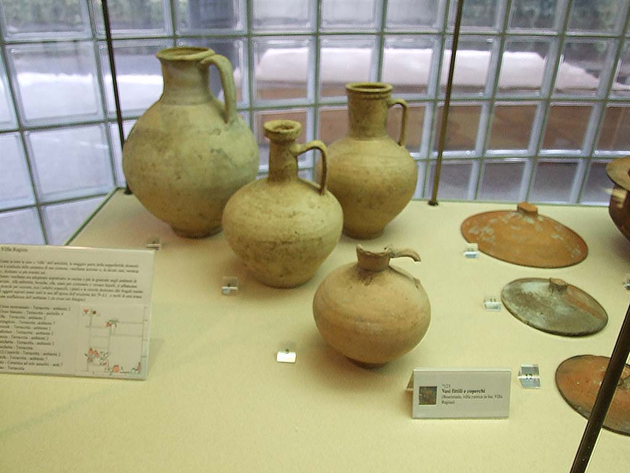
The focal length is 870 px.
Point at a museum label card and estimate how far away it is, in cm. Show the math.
Location: (461, 393)
Opposite edges: (414, 394), (508, 392)
Apparent span = sqrt((508 - 414)^2 + (394 - 392)^2) = 94 px
Actual span ≈ 12.5 cm
Depth = focal length * actual span / apparent span = 870 * 12.5 / 94 = 115.7 cm
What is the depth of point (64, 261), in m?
1.185
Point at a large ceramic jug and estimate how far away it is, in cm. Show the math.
Location: (190, 146)
Opposite edges: (184, 234), (195, 47)
Apparent span = sqrt((195 - 184)^2 + (234 - 47)^2) = 187 px
Actual span ≈ 30.8 cm
Depth = focal length * actual span / apparent span = 870 * 30.8 / 187 = 143.3 cm
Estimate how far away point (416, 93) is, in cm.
184.7
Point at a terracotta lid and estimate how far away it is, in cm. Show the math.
Location: (525, 237)
Opposite edges: (462, 225), (587, 251)
Apparent span = sqrt((587 - 462)^2 + (251 - 225)^2) = 128 px
Actual span ≈ 22.2 cm
Depth = focal length * actual span / apparent span = 870 * 22.2 / 128 = 150.9 cm
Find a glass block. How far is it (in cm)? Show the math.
Location: (56, 82)
Opposite edges: (8, 50), (101, 109)
Apparent span = sqrt((101 - 8)^2 + (109 - 50)^2) = 110 px
Actual span ≈ 21.1 cm
Depth = focal length * actual span / apparent span = 870 * 21.1 / 110 = 166.9 cm
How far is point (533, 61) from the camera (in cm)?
183.2
